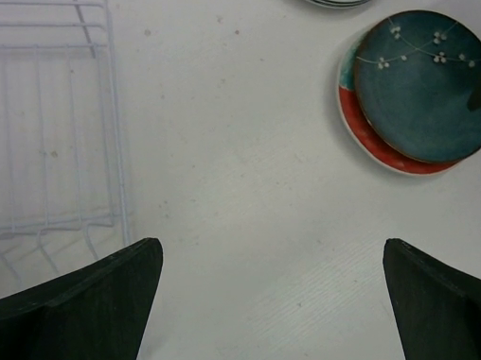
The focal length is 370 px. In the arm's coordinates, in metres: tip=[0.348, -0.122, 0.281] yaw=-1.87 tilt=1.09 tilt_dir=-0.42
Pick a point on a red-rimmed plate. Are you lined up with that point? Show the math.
Red-rimmed plate: at (365, 145)
Where the gripper would land, going straight down: (228, 266)
Offset right in the picture ≈ 0.161 m
Offset up in the picture ≈ 0.144 m
Picture right, in the arm's axes = (cos(yaw), sin(yaw)) = (cos(-1.87), sin(-1.87)) = (-0.295, -0.956)
Picture up, in the arm's axes = (-sin(yaw), cos(yaw)) = (0.956, -0.295)
Move = offset right × picture right + offset up × picture up = 0.161 × (-0.295, -0.956) + 0.144 × (0.956, -0.295) = (0.090, -0.196) m
Goal = tip + move = (0.348, -0.122) + (0.090, -0.196) = (0.438, -0.318) m
Distance to move = √(0.090² + (-0.196)²) = 0.216 m
Lined up (within 0.02 m)? 0.216 ≥ 0.02, so no
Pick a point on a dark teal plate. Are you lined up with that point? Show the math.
Dark teal plate: at (425, 88)
Where the gripper would land, going straight down: (228, 266)
Offset right in the picture ≈ 0.254 m
Offset up in the picture ≈ 0.233 m
Picture right, in the arm's axes = (cos(yaw), sin(yaw)) = (cos(-1.87), sin(-1.87)) = (-0.295, -0.956)
Picture up, in the arm's axes = (-sin(yaw), cos(yaw)) = (0.956, -0.295)
Move = offset right × picture right + offset up × picture up = 0.254 × (-0.295, -0.956) + 0.233 × (0.956, -0.295) = (0.148, -0.312) m
Goal = tip + move = (0.348, -0.122) + (0.148, -0.312) = (0.496, -0.434) m
Distance to move = √(0.148² + (-0.312)²) = 0.345 m
Lined up (within 0.02 m)? 0.345 ≥ 0.02, so no
